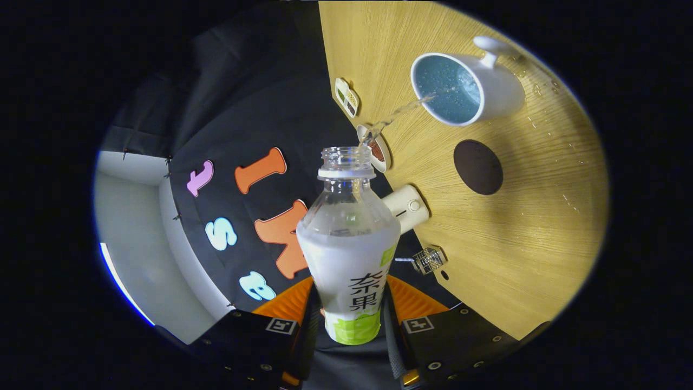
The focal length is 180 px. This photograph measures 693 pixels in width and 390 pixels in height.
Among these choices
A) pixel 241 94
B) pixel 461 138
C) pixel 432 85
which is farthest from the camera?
pixel 241 94

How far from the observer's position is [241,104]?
76.8 cm

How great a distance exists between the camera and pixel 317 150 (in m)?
0.759

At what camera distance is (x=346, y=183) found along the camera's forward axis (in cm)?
9.2

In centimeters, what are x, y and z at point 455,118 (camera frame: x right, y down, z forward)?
(8.5, -7.7, 11.0)

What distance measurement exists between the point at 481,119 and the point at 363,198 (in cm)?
10.8

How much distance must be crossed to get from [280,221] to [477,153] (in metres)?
0.776

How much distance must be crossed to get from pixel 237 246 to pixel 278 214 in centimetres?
32.9

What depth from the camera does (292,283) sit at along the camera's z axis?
30.22 inches

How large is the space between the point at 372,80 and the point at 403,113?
0.385 ft

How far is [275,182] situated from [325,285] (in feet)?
2.500

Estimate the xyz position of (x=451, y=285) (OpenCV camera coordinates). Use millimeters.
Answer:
(408, 389, 559)

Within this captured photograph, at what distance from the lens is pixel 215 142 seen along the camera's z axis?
0.775 meters

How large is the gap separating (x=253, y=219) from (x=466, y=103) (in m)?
0.898

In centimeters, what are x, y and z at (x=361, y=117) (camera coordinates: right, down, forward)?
(3.5, -33.4, 55.0)

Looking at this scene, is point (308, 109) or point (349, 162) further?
point (308, 109)

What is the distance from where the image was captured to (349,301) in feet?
0.326

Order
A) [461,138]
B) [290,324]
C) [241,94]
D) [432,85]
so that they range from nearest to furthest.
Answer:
[290,324] < [432,85] < [461,138] < [241,94]

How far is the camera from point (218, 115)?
0.769m

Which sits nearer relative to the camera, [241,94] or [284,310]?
[284,310]

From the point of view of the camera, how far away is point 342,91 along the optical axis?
1.612 ft

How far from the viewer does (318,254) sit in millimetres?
87

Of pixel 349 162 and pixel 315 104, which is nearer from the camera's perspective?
pixel 349 162
